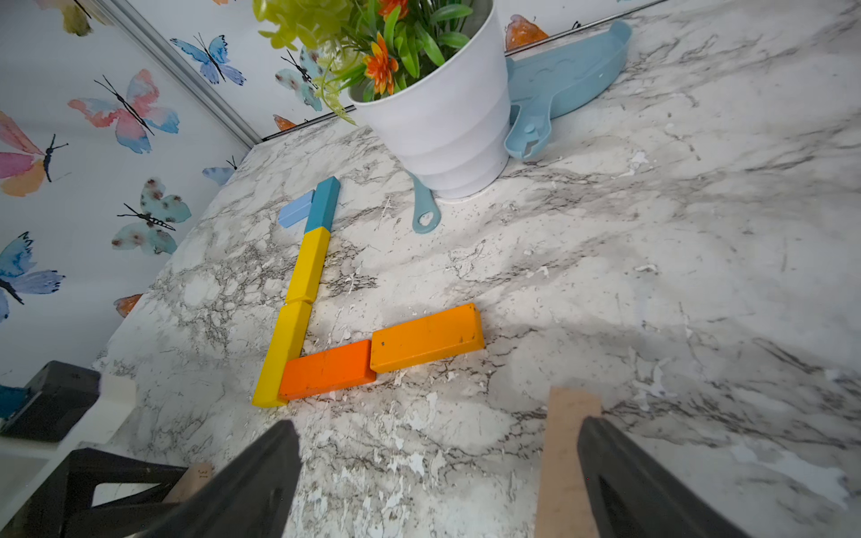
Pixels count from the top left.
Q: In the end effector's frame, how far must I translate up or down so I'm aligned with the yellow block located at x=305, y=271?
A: 2.5in down
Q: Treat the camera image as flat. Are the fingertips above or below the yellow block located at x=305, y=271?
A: below
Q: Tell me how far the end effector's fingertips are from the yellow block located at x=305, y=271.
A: 10.9in
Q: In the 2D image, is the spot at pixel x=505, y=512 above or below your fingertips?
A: below
